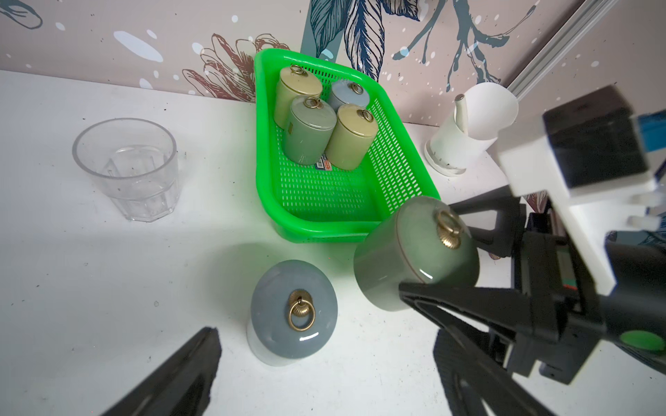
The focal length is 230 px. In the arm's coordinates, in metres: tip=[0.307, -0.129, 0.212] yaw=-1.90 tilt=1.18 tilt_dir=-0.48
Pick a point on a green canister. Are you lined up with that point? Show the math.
Green canister: pixel (415, 252)
Where the gripper would land if lowered straight down: (265, 380)
Gap right in the picture ~ 0.075 m
Gap up in the picture ~ 0.061 m
Picture right, in the arm's axes = (cos(yaw), sin(yaw)) = (cos(-1.90), sin(-1.90)) = (-0.323, -0.946)
Picture up, in the arm's axes = (-sin(yaw), cos(yaw)) = (0.946, -0.323)
Move = gap right * picture right + gap up * picture up = 0.075 * (-0.323, -0.946) + 0.061 * (0.946, -0.323) = (0.033, -0.091) m
Target = tip + move = (0.307, -0.129) + (0.033, -0.091) = (0.340, -0.220) m
Distance to move = sqrt(0.033**2 + (-0.091)**2) = 0.097 m
Lined up (within 0.02 m)? 0.097 >= 0.02, so no
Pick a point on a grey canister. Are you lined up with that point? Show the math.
Grey canister: pixel (293, 309)
Where the gripper would land if lowered straight down: (265, 380)
Gap right in the picture ~ 0.005 m
Gap up in the picture ~ 0.039 m
Picture right, in the arm's axes = (cos(yaw), sin(yaw)) = (cos(-1.90), sin(-1.90)) = (-0.323, -0.946)
Picture up, in the arm's axes = (-sin(yaw), cos(yaw)) = (0.946, -0.323)
Move = gap right * picture right + gap up * picture up = 0.005 * (-0.323, -0.946) + 0.039 * (0.946, -0.323) = (0.035, -0.017) m
Target = tip + move = (0.307, -0.129) + (0.035, -0.017) = (0.342, -0.146) m
Distance to move = sqrt(0.035**2 + (-0.017)**2) = 0.039 m
Lined up (within 0.02 m)? 0.039 >= 0.02, so no
